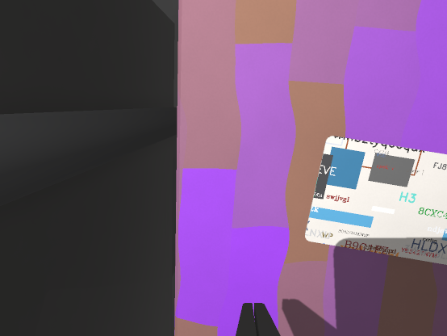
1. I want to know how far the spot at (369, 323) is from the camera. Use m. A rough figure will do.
0.16 m
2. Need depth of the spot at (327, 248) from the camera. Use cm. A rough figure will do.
15 cm
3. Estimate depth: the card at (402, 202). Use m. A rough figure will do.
0.14 m
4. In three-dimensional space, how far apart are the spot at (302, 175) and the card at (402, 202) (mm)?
50 mm
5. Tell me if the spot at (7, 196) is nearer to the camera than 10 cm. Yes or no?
no
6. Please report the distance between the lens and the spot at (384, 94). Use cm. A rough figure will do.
13 cm
